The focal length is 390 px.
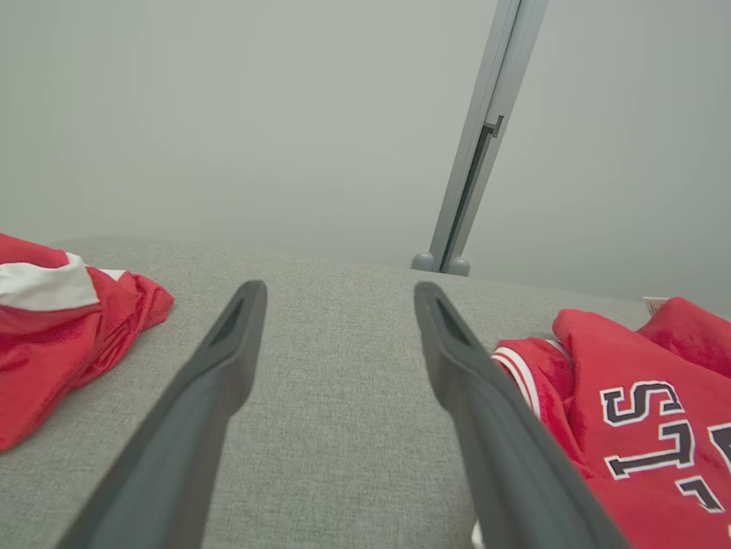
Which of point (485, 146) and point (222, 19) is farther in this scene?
point (485, 146)

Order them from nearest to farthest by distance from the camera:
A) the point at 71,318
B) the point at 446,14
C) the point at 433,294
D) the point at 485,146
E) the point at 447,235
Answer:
the point at 433,294
the point at 71,318
the point at 446,14
the point at 485,146
the point at 447,235

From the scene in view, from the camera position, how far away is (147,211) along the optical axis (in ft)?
2.41

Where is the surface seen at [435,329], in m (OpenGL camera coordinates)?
(0.016, -0.012, -0.089)

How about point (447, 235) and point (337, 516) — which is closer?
point (337, 516)

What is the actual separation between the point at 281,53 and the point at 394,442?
23.18 inches

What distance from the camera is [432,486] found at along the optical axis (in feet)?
0.71

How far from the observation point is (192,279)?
1.197ft

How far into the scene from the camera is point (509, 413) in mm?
69

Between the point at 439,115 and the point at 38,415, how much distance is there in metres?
0.62

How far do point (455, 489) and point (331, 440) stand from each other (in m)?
0.07

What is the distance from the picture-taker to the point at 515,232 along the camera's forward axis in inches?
29.14

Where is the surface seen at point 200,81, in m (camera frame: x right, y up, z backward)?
(-0.268, 0.313, -0.617)

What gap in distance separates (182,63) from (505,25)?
0.50 metres

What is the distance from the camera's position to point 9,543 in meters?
0.16

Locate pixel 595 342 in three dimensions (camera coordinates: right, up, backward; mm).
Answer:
(166, -50, -287)

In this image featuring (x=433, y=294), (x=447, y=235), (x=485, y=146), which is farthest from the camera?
(x=447, y=235)

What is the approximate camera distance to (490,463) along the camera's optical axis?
0.211 feet

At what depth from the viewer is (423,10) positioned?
0.56 m

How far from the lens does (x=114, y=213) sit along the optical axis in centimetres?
73.9

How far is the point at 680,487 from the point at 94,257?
513 mm

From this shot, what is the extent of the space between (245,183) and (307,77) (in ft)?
0.71

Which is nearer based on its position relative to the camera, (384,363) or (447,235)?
(384,363)
